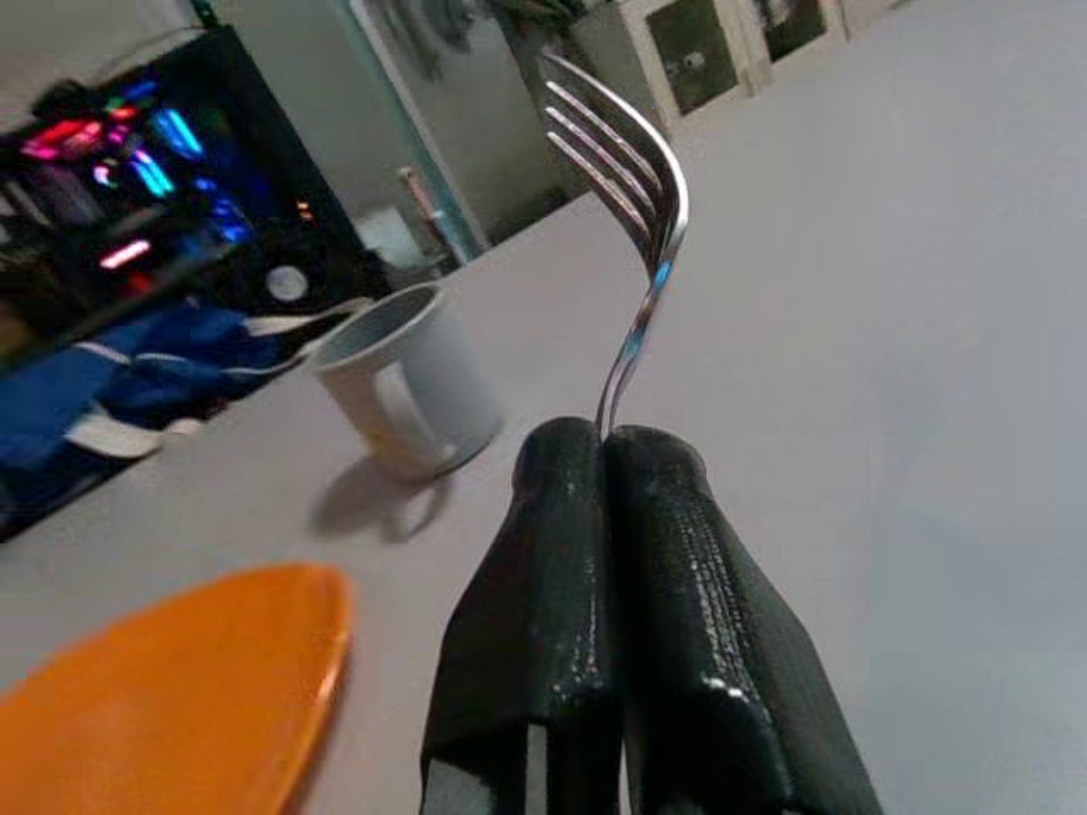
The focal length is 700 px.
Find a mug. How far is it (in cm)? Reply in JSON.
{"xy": [408, 382], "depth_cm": 32.7}
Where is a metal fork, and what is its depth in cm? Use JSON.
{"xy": [637, 189], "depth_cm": 12.0}
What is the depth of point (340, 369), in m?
0.319
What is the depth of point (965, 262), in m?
0.290
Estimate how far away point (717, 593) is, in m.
0.064
